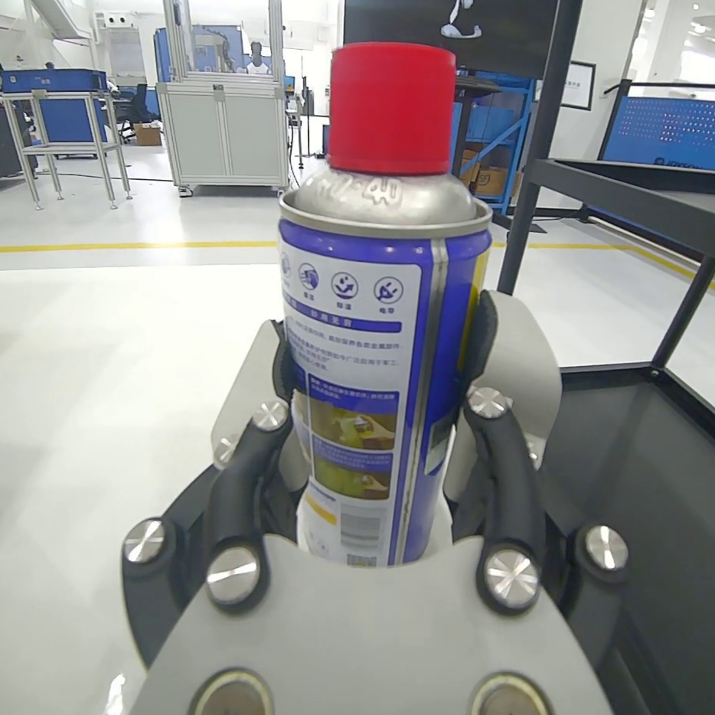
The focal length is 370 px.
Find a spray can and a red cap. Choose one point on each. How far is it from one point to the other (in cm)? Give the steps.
Spray can: at (384, 239), depth ≈ 8.4 cm
Red cap: at (390, 93), depth ≈ 8.2 cm
Difference across the image ≈ 3.3 cm
Depth difference = 8.4 − 8.2 = 0.2 cm
Total distance = √(difference across the image² + depth difference²) = √(3.3² + 0.2²) = 3.3 cm
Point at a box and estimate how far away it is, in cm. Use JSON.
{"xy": [149, 135], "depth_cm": 450.8}
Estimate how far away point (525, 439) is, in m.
0.076
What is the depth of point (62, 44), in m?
4.032
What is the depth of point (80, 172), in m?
3.383
